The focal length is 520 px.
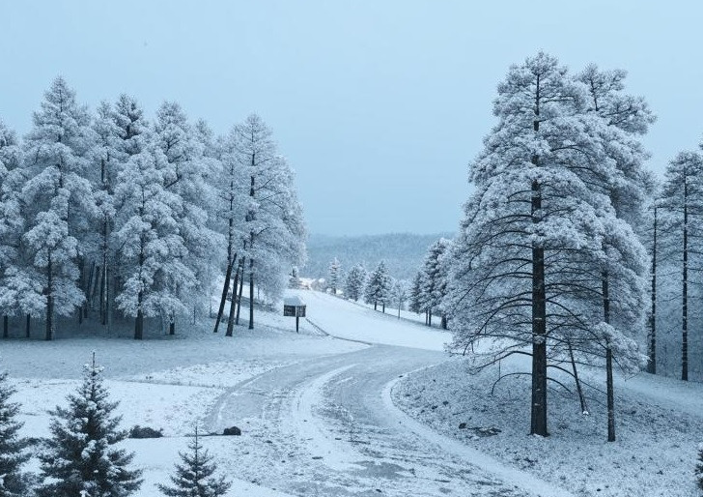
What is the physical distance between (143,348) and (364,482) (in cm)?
1968

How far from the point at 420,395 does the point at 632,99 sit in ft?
46.5

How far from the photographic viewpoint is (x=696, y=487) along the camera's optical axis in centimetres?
1243

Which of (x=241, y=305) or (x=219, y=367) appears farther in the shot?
(x=241, y=305)

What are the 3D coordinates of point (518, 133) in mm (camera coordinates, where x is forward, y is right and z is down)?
(15972, 5106, -3508)

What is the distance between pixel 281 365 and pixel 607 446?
1686cm

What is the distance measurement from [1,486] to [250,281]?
28766mm

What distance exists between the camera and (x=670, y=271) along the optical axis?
126 feet

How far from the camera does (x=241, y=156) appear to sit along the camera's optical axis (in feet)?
116

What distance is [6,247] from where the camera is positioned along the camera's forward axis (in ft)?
94.4

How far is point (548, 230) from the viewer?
47.9 feet

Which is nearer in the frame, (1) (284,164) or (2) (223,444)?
(2) (223,444)

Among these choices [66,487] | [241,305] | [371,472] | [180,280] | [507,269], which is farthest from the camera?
[241,305]

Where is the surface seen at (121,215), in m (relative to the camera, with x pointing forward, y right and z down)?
(30.76, -13.75, -1.99)

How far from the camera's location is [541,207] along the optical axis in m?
15.7

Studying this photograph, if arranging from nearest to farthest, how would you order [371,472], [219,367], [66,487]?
1. [66,487]
2. [371,472]
3. [219,367]

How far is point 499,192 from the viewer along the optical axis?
1523 centimetres

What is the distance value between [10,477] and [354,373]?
20.3m

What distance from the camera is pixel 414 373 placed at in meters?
27.3

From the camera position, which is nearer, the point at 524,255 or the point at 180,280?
the point at 524,255

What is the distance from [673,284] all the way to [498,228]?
90.9ft

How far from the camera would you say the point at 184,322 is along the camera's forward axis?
37205 mm

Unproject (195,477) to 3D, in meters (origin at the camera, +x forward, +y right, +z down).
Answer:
(7.10, -2.15, 3.15)
